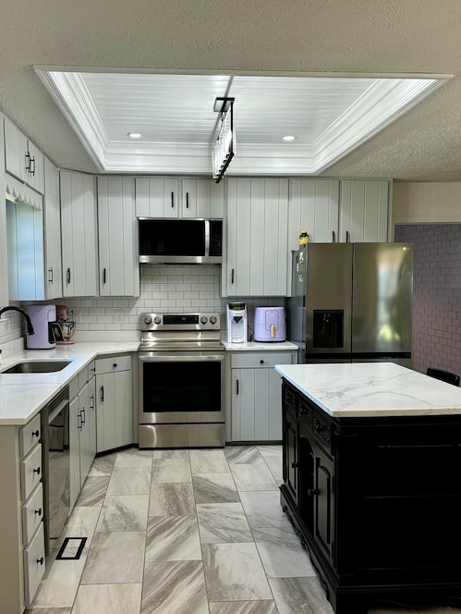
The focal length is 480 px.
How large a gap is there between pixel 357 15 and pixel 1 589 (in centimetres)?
262

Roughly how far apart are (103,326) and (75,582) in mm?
2684

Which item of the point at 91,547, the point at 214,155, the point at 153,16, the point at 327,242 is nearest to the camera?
the point at 153,16

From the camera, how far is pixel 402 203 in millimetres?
4883

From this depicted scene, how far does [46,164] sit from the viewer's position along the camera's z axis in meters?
3.64

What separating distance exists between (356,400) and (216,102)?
83.3 inches

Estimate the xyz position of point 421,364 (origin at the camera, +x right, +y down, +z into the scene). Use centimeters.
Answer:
(248, 76, 636)

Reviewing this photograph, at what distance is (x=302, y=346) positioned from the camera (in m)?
4.13

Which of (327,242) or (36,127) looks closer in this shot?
(36,127)

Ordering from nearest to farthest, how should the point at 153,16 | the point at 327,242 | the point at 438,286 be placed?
1. the point at 153,16
2. the point at 327,242
3. the point at 438,286

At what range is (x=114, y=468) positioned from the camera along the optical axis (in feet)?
12.2

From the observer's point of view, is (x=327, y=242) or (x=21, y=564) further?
(x=327, y=242)

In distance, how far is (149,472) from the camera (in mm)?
3635

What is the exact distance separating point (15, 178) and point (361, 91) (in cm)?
219

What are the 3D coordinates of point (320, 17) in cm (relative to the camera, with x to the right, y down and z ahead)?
(33, -106, 183)

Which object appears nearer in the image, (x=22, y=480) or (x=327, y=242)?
(x=22, y=480)

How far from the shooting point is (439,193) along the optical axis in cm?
492

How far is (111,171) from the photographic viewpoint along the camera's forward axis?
414 cm

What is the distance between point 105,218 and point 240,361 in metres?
1.73

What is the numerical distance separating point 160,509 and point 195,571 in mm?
729

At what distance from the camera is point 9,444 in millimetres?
1881

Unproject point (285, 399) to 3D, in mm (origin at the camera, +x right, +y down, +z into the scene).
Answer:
(340, 585, 3016)

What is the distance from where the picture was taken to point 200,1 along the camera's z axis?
68.0 inches
